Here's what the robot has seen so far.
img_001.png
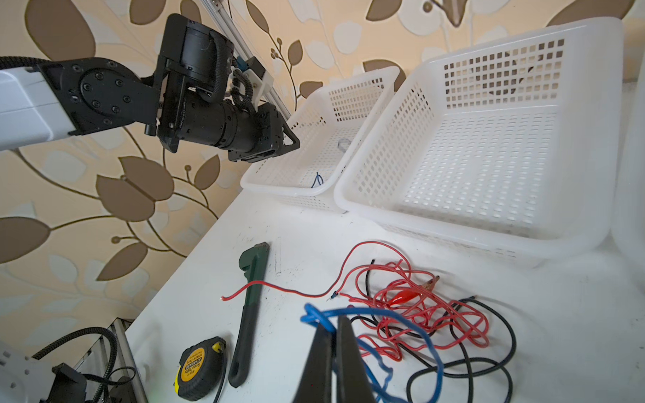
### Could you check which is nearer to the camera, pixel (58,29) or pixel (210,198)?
pixel (58,29)

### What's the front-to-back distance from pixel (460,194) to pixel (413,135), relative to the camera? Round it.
approximately 3 in

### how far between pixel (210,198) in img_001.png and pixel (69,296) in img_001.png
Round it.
approximately 14 in

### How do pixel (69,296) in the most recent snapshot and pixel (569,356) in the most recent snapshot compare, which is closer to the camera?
pixel (569,356) in the most recent snapshot

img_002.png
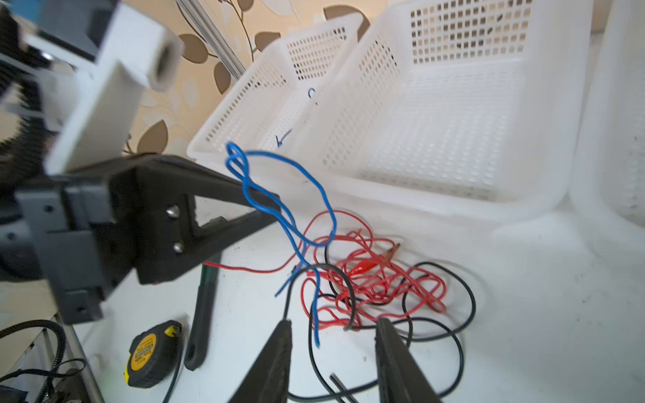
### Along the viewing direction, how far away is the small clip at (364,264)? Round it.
approximately 10 in

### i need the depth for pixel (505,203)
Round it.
approximately 6 in

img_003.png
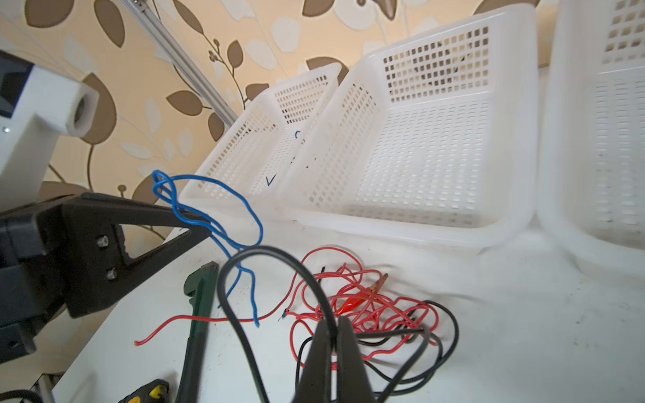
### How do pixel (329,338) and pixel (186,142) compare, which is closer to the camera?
pixel (329,338)

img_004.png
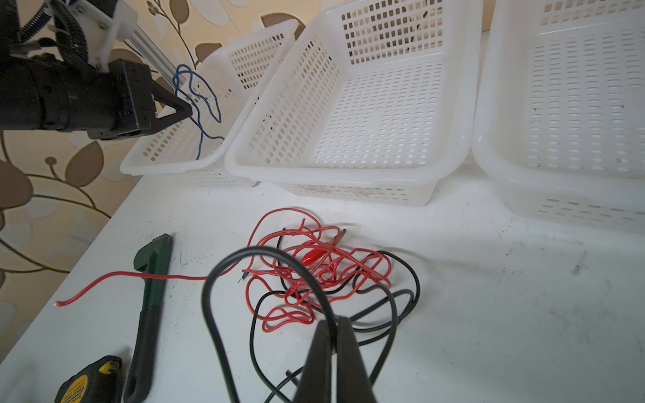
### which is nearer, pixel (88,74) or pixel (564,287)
pixel (564,287)

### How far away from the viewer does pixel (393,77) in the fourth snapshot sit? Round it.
approximately 16 in

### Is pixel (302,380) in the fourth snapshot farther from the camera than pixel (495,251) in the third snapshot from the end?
no

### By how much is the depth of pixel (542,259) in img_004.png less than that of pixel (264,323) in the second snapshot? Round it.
5 in

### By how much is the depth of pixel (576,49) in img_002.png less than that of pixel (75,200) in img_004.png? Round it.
16 in

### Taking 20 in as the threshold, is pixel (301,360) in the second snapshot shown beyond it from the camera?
no

